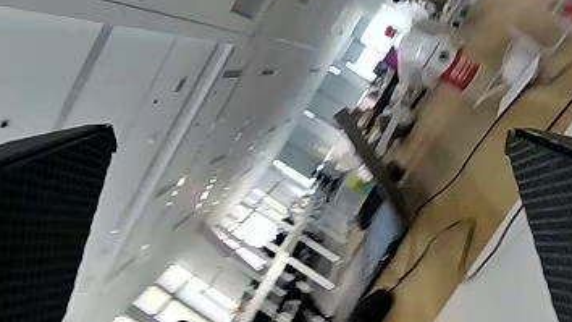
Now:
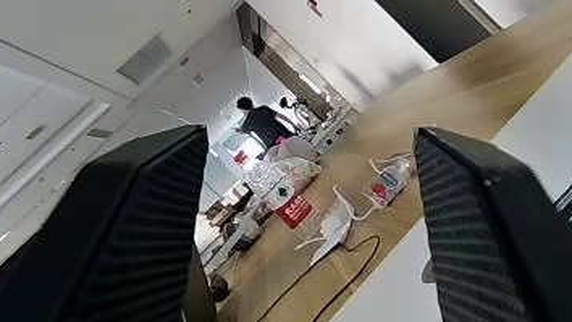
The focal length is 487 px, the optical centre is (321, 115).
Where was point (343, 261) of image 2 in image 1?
[547, 91]
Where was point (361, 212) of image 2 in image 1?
[551, 43]
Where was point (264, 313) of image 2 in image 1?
[460, 168]
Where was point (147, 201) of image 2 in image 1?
on the gripper
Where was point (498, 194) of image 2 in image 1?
on the gripper
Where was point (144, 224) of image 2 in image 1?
on the gripper
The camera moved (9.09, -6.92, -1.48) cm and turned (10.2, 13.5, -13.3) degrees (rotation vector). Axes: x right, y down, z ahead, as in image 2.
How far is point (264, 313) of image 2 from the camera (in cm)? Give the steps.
Same point in image 1: (460, 168)
Lens distortion: small
Without the rotation = (460, 168) rotated by (-10.2, -13.5, 13.3) degrees = (320, 272)
Shift in x = 320 - 264 = 56 px
Pixels from centre = 320 - 321 = -1 px
Depth = (focal length * move right - pixels from centre * move ahead) / shift = (487 * 9.09 - (-1) * (-1.48)) / 56 = (4426.83 - 1.48) / 56 = 4425.35 / 56 = 79.0 cm
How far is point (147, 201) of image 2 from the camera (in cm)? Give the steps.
Same point in image 1: it moves with the camera, so can't triangulate
Depth by eye ≈ 7.3 cm
